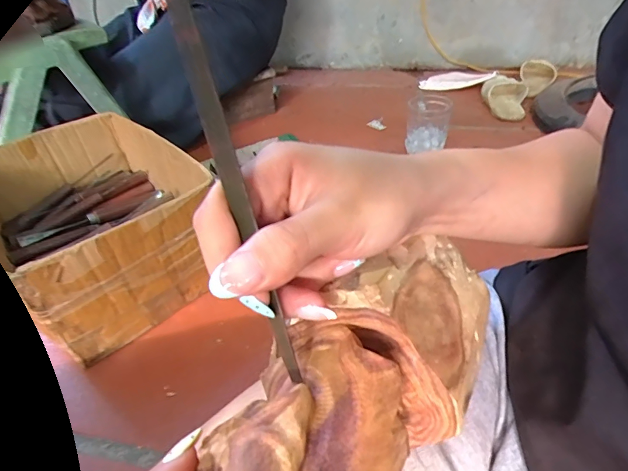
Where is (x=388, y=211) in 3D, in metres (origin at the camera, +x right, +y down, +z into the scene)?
(0.033, -0.011, 0.177)

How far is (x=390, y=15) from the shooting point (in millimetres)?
1221

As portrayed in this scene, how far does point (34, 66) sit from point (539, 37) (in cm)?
125.5

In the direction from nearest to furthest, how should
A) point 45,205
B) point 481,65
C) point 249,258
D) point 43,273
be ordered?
point 249,258, point 43,273, point 45,205, point 481,65

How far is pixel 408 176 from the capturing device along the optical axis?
19.1cm

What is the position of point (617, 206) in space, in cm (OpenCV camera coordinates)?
(14.1, -1.3, 18.6)

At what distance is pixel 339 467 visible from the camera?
0.128 meters

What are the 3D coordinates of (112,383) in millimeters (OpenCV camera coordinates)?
(-222, 163, 444)

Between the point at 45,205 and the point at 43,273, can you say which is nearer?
the point at 43,273

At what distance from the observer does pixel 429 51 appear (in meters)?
1.245

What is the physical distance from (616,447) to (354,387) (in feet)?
0.386

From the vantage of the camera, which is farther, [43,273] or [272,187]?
[43,273]

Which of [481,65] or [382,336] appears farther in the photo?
[481,65]

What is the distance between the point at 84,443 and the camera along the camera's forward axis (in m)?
0.403

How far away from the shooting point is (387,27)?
48.43 inches

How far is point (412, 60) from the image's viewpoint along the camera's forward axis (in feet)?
4.110

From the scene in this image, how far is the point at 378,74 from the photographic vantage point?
1243mm

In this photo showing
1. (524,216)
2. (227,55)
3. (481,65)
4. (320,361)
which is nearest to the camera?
(320,361)

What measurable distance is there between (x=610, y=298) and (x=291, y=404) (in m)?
0.161

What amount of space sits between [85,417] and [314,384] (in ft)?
1.232

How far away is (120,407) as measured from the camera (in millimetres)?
422

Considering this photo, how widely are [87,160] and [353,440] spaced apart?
0.671m

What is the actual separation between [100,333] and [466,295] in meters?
0.410
